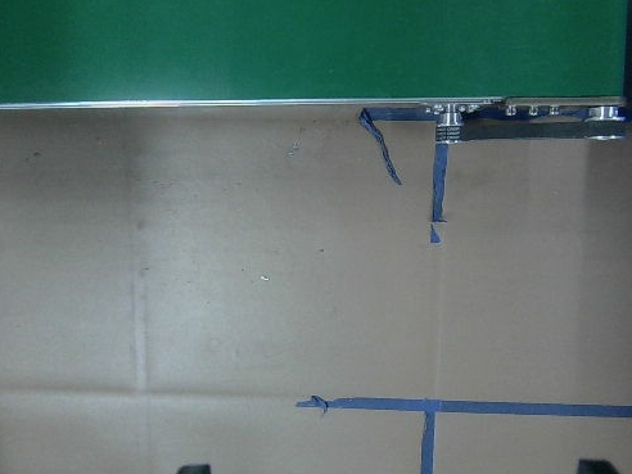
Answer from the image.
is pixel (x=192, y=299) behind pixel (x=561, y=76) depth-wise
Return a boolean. True
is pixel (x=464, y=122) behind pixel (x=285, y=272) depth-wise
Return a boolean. False
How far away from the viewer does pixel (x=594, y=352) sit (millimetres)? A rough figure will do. 475 mm.
